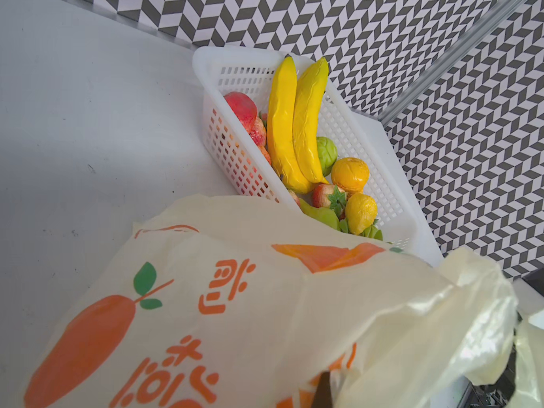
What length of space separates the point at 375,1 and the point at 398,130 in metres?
0.397

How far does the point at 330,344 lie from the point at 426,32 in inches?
30.47

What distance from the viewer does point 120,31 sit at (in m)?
0.436

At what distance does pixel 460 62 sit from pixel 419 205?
0.386 meters

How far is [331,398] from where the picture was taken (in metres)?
0.067

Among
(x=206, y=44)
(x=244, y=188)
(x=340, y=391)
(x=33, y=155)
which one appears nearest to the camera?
(x=340, y=391)

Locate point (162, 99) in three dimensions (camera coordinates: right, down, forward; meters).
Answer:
(-0.140, -0.127, 0.415)

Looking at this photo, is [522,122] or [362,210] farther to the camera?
[522,122]

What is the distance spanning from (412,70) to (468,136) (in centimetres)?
23.2

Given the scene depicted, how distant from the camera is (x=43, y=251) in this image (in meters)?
0.267

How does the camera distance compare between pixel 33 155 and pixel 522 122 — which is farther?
pixel 522 122

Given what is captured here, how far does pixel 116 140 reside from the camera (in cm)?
35.2

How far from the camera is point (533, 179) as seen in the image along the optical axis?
551mm

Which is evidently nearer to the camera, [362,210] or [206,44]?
[362,210]

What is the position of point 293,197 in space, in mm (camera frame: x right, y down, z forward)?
(36, -7, 392)

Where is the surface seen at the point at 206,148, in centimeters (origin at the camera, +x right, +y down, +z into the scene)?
(-8.4, -6.9, 40.9)

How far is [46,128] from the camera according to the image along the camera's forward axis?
1.058ft

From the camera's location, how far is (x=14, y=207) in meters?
0.275

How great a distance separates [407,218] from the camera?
0.446m

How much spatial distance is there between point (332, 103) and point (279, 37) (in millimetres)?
165

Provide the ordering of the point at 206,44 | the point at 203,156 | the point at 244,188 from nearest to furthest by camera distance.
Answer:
1. the point at 244,188
2. the point at 203,156
3. the point at 206,44

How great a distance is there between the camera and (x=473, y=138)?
2.154ft

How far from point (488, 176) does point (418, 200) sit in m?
0.202
